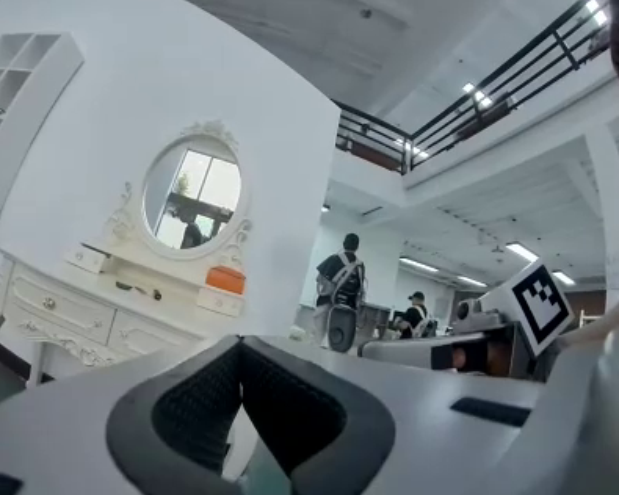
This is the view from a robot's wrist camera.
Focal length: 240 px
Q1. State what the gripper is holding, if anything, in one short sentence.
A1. The gripper does not appear to be holding anything.

Q2. How do pixel <102, 216> and the vanity at <71, 314> compare, which is closer to the camera?
A2. The vanity at <71, 314>.

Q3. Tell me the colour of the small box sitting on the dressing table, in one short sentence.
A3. The small box is orange.

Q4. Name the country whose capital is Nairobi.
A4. Kenya

Q5. Please report the distance between the lens and pixel <224, 152>. Use centimetres.
A5. 106.1 cm.

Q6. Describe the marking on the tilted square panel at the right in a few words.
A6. Black-and-white blocky square marker

Q7. How far off is pixel <19, 227> from whoever took this picture? Use centimetres.
A7. 61.5 cm.

